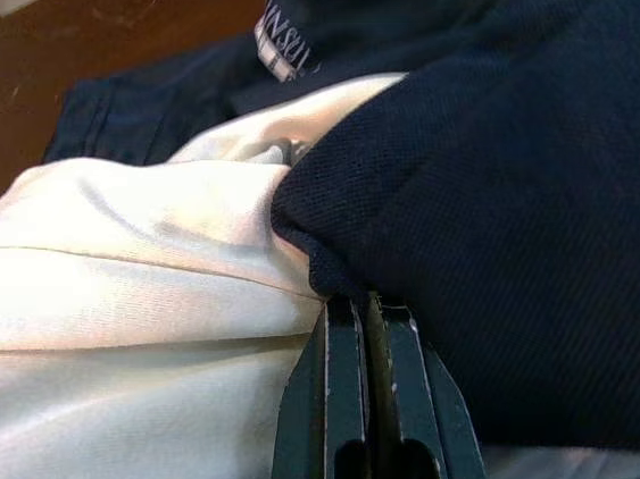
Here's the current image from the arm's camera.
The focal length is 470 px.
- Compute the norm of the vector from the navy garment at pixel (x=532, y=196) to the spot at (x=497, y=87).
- 30 millimeters
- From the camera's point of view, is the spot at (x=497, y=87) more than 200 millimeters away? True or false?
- false
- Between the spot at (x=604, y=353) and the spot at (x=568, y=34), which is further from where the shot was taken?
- the spot at (x=568, y=34)
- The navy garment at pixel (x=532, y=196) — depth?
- 83 millimeters
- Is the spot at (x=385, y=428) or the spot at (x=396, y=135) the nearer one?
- the spot at (x=385, y=428)
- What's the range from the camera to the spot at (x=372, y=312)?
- 93 millimeters
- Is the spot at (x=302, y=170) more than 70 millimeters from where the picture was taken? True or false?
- true
